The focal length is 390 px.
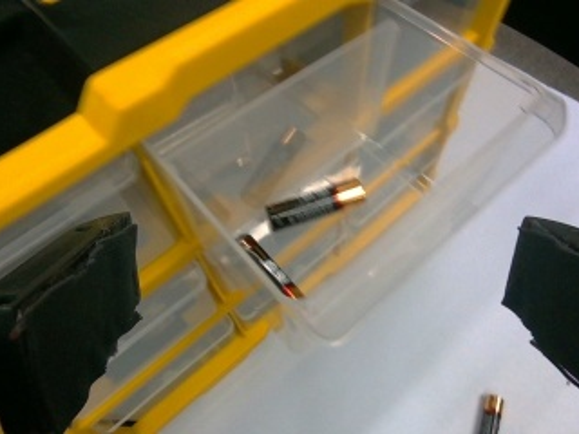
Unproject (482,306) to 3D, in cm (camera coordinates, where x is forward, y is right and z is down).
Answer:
(38.9, 19.1, 8.9)

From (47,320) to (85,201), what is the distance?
0.257 feet

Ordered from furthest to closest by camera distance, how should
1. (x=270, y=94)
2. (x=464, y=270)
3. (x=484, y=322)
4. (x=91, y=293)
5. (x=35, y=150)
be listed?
(x=464, y=270), (x=484, y=322), (x=270, y=94), (x=35, y=150), (x=91, y=293)

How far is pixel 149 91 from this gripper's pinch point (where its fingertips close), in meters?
0.07

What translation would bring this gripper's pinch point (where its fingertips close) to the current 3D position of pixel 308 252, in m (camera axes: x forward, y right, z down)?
(0.198, 0.006, 0.020)

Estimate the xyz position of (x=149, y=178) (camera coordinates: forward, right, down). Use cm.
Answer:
(15.5, -5.5, -1.5)

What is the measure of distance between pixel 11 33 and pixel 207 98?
72mm

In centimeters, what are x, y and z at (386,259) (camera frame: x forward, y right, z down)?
(10.7, 2.6, 1.2)

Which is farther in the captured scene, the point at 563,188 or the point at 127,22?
the point at 563,188

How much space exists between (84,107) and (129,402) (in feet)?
0.73

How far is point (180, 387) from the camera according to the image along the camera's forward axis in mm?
335

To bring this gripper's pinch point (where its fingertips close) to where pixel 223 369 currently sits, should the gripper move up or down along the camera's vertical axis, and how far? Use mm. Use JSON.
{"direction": "down", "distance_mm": 129}

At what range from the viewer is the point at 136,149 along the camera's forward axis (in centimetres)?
13.5

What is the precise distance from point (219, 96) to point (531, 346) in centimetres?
37.1

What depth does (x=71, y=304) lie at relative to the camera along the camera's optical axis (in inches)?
2.64

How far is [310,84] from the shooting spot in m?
0.16

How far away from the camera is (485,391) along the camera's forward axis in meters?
0.35

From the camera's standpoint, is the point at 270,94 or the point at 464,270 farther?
the point at 464,270

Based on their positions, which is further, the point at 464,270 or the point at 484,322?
the point at 464,270

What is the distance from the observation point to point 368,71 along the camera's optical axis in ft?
0.61

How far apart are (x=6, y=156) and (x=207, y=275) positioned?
12.8 cm

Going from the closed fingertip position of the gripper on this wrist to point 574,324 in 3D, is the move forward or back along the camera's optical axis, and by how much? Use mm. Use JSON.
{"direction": "back", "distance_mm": 41}

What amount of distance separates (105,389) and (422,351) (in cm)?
27.3

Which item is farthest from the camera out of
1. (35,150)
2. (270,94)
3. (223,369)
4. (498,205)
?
(498,205)

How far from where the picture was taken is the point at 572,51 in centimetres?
139.2

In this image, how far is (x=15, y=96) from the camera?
130 mm

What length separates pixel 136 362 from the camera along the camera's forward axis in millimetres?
244
